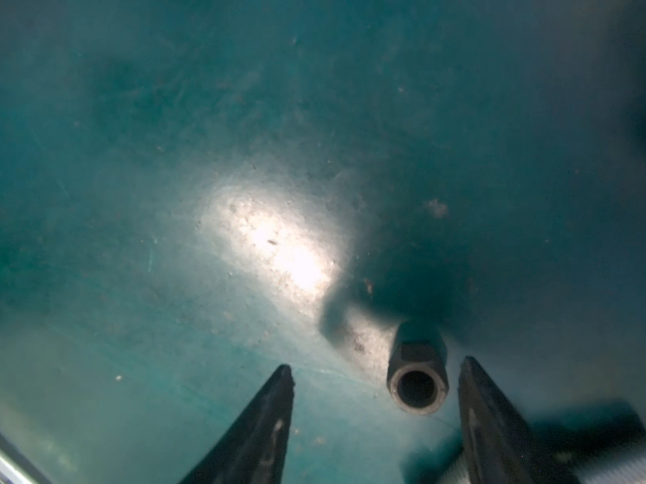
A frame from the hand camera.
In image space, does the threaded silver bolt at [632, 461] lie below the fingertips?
Yes
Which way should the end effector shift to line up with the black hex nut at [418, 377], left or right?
Right
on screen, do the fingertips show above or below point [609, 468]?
Above
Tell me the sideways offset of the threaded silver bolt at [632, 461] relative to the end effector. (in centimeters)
Right by 9 cm
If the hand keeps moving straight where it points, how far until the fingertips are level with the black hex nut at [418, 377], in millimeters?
6 mm
